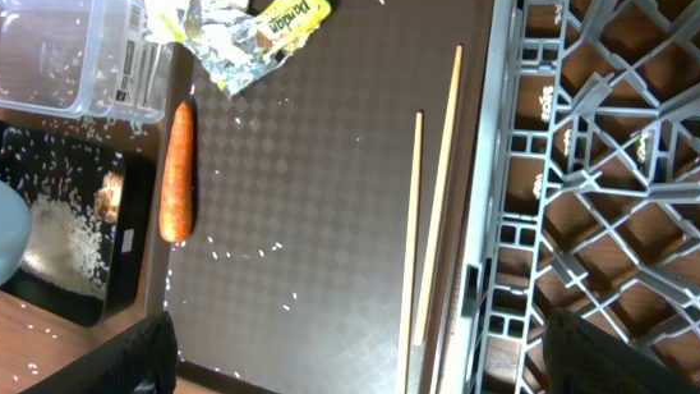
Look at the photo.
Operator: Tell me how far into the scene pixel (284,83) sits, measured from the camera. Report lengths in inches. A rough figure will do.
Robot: 15
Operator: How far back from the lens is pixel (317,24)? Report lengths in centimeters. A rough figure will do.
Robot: 37
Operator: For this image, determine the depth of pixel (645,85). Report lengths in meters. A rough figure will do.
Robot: 0.26
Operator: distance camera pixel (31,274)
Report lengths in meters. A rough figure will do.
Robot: 0.51
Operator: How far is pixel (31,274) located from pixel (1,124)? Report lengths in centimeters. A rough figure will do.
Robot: 19
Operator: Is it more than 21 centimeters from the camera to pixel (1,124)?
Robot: Yes.
